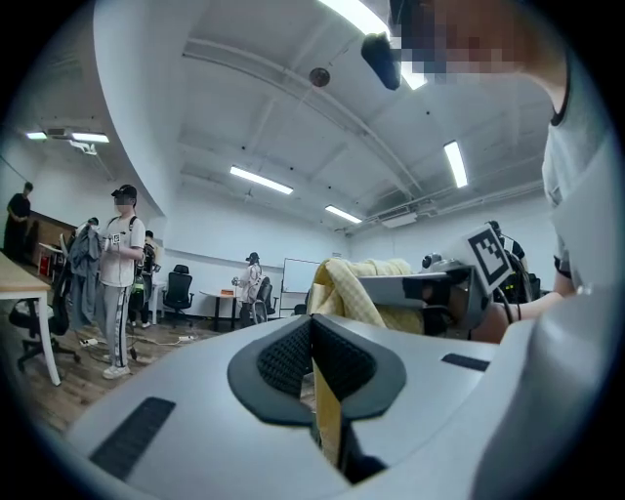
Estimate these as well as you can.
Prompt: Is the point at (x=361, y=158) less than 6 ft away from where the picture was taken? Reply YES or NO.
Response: NO

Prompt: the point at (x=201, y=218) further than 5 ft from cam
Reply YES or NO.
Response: YES

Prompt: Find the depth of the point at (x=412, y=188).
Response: 9.7 ft

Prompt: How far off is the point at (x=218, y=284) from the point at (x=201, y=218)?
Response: 4.9 ft

